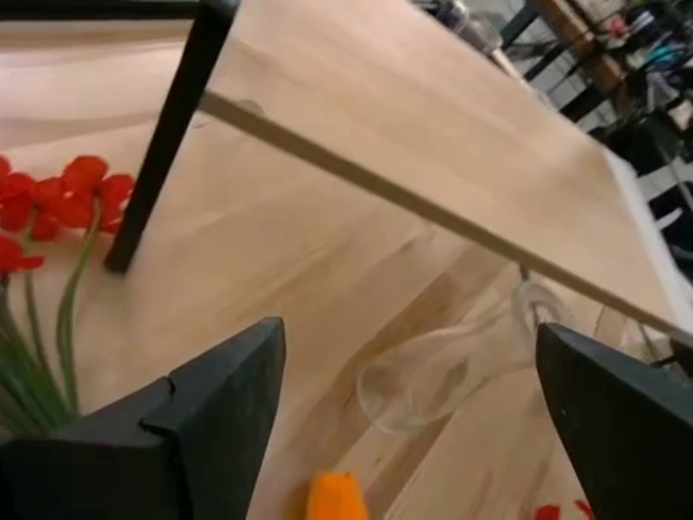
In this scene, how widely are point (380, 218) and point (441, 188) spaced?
200mm

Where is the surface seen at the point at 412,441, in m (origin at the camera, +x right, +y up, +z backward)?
(0.048, -0.131, -0.334)

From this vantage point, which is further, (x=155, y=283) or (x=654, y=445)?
(x=155, y=283)

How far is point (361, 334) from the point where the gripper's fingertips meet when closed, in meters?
0.252

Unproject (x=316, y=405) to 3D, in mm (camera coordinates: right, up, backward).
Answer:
(-19, -95, -308)

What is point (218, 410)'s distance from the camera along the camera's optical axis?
0.235 feet

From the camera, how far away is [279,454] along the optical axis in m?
0.280

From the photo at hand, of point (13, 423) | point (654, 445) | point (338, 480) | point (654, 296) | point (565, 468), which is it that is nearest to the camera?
point (654, 445)

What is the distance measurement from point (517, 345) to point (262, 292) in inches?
6.77

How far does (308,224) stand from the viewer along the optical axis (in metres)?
0.383

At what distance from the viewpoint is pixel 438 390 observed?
1.220 ft

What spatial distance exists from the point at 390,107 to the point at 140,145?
18.9 centimetres

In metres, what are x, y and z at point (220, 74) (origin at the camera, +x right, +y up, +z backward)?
(-0.049, 0.072, -0.185)

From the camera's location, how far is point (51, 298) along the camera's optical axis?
25.6 cm

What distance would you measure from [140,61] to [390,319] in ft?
0.925

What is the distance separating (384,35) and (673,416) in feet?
0.903

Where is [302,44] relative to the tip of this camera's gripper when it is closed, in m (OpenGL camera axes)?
(-0.038, 0.124, -0.119)

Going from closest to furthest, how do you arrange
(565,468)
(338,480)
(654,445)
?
1. (654,445)
2. (338,480)
3. (565,468)

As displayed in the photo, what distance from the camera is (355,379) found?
0.335 m

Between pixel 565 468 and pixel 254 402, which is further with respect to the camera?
pixel 565 468

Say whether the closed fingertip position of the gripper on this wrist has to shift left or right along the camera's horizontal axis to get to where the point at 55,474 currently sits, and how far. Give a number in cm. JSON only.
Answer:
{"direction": "left", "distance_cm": 4.2}

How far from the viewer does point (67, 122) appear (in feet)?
1.032

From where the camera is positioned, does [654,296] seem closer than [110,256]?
No

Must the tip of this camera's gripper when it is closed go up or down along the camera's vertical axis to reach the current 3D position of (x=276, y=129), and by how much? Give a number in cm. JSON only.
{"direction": "up", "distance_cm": 7.3}

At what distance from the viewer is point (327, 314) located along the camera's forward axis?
1.146 ft

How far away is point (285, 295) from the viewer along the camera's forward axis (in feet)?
1.107

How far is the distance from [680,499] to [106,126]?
36.1 cm
